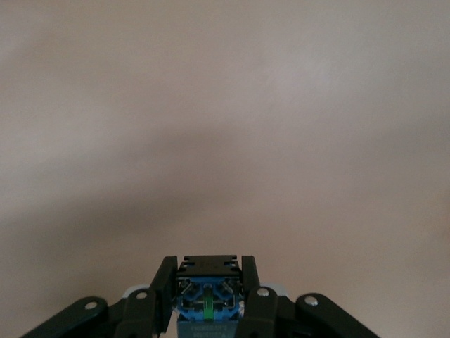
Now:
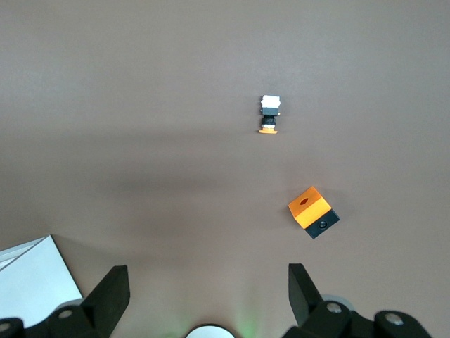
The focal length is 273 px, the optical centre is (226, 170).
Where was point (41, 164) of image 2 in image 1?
[133, 262]
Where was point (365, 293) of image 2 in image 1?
out of view
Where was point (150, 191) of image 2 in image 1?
[277, 266]
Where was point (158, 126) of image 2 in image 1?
[278, 184]
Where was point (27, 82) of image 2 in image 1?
[101, 167]
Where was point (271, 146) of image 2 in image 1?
[428, 177]
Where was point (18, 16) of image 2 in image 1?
[81, 89]
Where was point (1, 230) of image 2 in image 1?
out of view
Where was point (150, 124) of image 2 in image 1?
[268, 183]
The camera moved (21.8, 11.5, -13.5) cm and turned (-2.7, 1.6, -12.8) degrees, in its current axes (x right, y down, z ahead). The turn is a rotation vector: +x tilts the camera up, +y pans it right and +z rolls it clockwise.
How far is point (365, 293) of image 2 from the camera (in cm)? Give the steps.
Same point in image 1: out of view, so can't triangulate
Estimated depth ≈ 67.7 cm
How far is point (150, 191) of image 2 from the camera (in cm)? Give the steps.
Same point in image 1: (277, 266)
Lens distortion: small
Corrected for the turn = (277, 266) rotated by (2.7, -1.6, 12.8) degrees = (248, 259)
Parallax in x = 248 − 150 = 98 px
Pixels from centre = 248 − 226 = 22 px
Depth = (focal length × move right − pixels from centre × move ahead) ÷ parallax = (273 × 21.8 − 22 × (-13.5)) ÷ 98 = (5951.4 − (-297)) ÷ 98 = 6248.4 ÷ 98 = 63.8 cm
